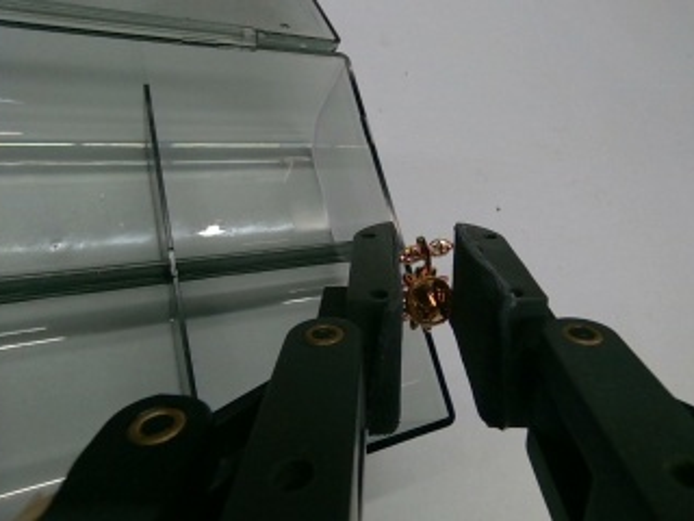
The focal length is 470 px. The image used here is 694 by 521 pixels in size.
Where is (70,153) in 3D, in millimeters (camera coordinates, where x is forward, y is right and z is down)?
(160, -88, -35)

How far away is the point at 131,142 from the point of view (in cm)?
16.7

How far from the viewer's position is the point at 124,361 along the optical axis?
144 mm

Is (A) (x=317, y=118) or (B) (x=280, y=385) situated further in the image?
(A) (x=317, y=118)

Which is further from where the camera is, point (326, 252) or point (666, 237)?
point (666, 237)

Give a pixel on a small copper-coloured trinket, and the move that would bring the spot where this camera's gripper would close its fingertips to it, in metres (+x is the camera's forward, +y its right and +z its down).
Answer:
(426, 291), offset (-0.007, -0.003, 0.005)

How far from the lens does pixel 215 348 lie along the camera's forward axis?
154mm

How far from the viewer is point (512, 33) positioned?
0.27m

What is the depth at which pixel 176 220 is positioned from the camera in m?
0.17

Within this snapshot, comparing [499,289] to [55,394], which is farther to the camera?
[55,394]

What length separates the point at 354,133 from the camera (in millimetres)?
156

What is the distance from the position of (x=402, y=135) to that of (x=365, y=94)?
0.03m

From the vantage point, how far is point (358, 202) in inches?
6.31

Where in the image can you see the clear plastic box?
[150, 218]

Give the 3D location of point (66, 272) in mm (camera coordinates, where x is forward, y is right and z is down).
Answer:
(144, -81, 3)

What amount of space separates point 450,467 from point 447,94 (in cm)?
17.0

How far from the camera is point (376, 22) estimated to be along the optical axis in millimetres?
229

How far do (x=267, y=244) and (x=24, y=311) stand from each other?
0.238 feet
